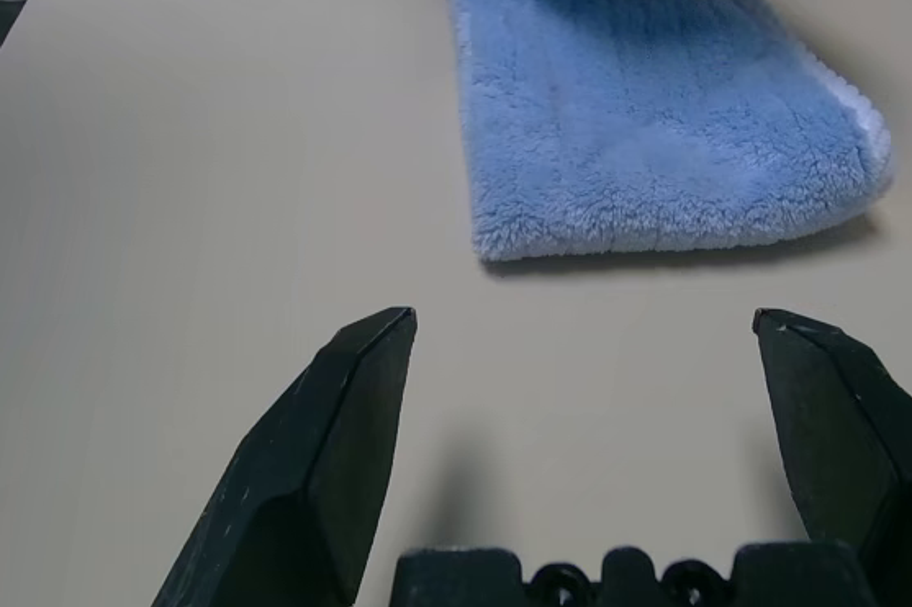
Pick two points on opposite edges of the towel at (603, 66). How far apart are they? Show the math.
True span ≈ 12.3 cm
Edges: (460, 75), (811, 54)
Apparent span = √((811 - 460)² + (75 - 54)²) = 352 px
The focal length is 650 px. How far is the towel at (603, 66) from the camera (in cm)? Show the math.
Distance from the camera = focal length × true span / apparent span = 650 × 12.3 / 352 = 22.7 cm
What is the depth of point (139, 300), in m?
0.18
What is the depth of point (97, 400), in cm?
16.0
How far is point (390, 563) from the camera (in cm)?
13.8
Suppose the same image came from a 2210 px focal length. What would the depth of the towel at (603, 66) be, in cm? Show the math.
Distance from the camera = focal length × true span / apparent span = 2210 × 12.3 / 352 = 77.2 cm
